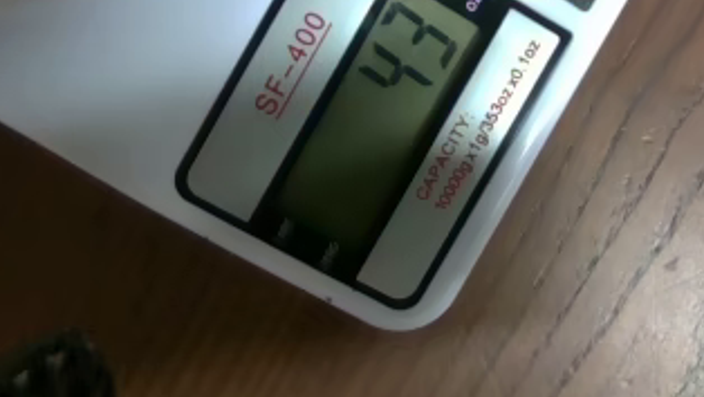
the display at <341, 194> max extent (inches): 2
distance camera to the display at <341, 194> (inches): 6
